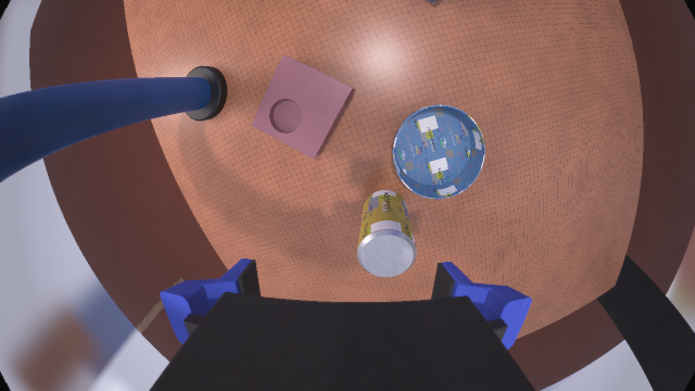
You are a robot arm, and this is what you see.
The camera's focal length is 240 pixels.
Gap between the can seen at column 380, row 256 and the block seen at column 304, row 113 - 95 mm
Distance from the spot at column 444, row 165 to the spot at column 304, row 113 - 205 mm
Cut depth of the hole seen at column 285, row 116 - 13 mm
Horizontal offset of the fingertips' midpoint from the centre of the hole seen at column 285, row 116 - 121 mm
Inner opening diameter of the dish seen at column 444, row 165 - 119 mm
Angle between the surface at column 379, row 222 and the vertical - 0 degrees
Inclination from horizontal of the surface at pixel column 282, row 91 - 0 degrees
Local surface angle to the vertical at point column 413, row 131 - 90 degrees
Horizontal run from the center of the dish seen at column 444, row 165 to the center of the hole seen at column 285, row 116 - 200 mm
